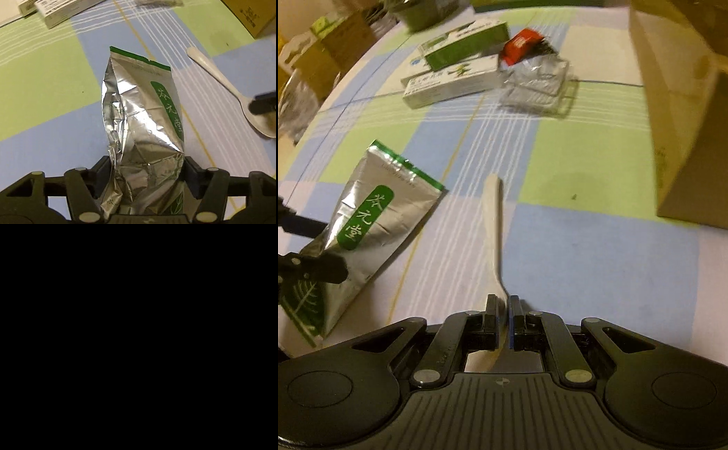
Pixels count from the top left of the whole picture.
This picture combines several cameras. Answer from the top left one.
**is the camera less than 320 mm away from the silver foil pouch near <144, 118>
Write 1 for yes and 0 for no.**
1

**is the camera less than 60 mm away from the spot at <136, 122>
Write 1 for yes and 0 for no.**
0

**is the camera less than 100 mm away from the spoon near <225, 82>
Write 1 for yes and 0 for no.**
0

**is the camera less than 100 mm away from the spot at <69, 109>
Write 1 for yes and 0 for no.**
0

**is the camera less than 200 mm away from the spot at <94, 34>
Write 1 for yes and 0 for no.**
0

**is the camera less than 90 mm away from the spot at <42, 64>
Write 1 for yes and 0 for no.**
0

